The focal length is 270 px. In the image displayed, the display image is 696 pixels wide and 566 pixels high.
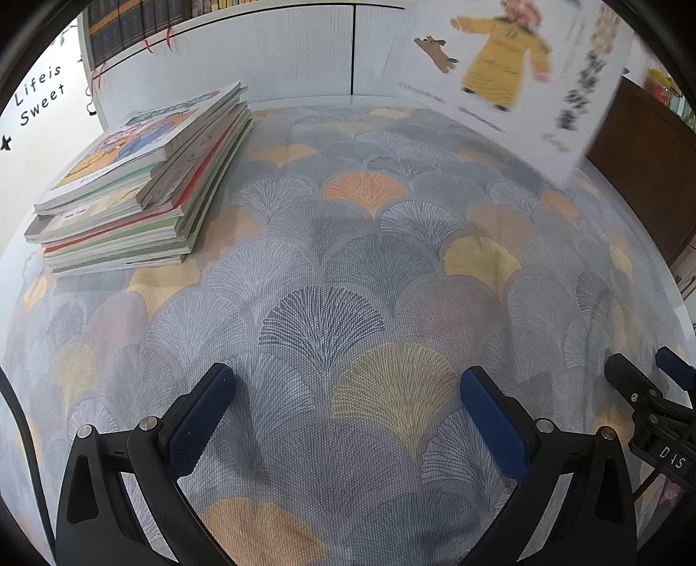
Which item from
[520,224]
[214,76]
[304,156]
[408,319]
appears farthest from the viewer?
[214,76]

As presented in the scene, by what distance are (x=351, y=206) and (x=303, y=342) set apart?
0.316ft

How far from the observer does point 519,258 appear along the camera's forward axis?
148 mm

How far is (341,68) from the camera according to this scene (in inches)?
12.54

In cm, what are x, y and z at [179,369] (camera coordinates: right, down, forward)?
(-8.0, 3.9, 10.7)

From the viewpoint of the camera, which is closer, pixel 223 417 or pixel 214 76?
pixel 223 417

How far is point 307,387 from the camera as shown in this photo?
0.107 m

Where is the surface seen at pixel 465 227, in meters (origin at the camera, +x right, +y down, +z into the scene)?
(0.079, -0.040, 0.161)

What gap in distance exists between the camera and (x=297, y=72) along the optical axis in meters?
0.318

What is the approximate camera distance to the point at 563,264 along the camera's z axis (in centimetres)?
14.7

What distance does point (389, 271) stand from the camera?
0.141m

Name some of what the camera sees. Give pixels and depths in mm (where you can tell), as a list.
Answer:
- patterned cloth (348, 261): 143 mm
- white picture book (522, 78)

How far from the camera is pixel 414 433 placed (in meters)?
0.097

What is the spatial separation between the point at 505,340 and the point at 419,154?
181mm

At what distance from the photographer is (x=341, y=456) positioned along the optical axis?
9.1 centimetres

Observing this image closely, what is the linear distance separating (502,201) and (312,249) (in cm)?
15.8

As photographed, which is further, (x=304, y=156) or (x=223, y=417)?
(x=304, y=156)

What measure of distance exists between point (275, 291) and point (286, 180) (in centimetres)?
10.0
